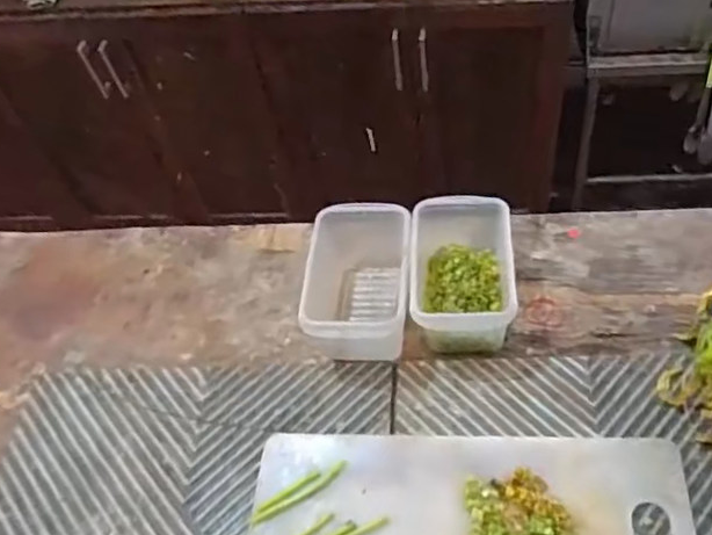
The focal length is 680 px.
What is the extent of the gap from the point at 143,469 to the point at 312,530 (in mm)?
188

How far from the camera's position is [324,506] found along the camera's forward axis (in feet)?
2.149

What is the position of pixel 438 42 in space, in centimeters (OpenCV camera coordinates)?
(17.0, -45.6, 132.3)

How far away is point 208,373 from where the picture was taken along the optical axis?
766 mm

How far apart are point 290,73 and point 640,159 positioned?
991 millimetres

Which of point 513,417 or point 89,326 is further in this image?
point 89,326

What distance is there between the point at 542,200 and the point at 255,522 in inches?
46.99

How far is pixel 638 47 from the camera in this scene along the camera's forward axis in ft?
4.288

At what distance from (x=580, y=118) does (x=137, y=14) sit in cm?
98.7

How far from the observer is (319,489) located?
26.19 inches

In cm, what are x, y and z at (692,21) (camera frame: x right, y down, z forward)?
(67.0, -48.8, 124.9)

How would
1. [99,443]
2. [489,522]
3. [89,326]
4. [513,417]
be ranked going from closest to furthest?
[489,522] < [513,417] < [99,443] < [89,326]

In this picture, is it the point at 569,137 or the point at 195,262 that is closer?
the point at 195,262

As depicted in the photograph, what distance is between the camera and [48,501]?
0.716m

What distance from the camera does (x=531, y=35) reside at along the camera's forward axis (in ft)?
4.173

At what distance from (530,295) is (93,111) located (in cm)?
127.5

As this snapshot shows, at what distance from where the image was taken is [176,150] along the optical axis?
5.617 ft

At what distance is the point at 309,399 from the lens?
733 millimetres

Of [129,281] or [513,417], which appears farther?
[129,281]

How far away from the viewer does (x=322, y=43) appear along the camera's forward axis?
1.403 m

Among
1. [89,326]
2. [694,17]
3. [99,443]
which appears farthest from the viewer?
[694,17]

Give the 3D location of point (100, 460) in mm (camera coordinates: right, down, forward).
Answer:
(-254, 191, 731)

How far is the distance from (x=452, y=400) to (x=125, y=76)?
45.94 inches
